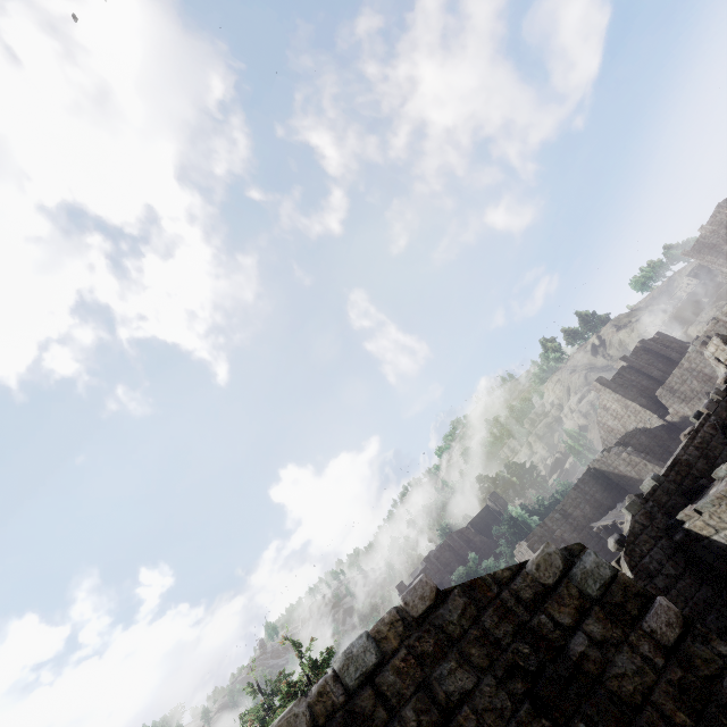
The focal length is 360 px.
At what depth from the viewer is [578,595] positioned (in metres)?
5.43

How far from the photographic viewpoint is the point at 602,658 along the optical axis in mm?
4949

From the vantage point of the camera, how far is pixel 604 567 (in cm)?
559

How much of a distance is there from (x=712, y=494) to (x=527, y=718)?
8618 millimetres

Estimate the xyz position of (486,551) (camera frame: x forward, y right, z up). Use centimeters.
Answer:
(4891, 1658, -2529)

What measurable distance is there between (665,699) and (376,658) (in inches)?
146

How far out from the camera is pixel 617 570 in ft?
18.3

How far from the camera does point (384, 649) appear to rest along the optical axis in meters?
5.31

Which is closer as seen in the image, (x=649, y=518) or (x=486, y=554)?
(x=649, y=518)

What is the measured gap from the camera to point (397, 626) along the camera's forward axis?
5.46m

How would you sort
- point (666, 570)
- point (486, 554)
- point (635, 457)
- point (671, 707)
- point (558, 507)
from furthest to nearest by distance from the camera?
1. point (486, 554)
2. point (558, 507)
3. point (635, 457)
4. point (666, 570)
5. point (671, 707)

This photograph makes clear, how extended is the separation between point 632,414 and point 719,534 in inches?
1332

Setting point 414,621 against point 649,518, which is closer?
point 414,621

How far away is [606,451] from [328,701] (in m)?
33.2

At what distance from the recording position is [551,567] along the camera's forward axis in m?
5.68

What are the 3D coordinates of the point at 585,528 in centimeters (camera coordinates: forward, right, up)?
(2972, 1816, -1351)

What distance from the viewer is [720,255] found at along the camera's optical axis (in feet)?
232

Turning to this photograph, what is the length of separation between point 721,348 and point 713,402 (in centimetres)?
409

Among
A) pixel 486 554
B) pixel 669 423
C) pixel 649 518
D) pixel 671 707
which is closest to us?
pixel 671 707

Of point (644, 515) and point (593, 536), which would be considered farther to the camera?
point (593, 536)

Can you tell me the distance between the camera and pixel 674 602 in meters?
10.0

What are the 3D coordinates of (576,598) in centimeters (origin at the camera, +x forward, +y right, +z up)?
(542, 317, -350)

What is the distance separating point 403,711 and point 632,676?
305cm
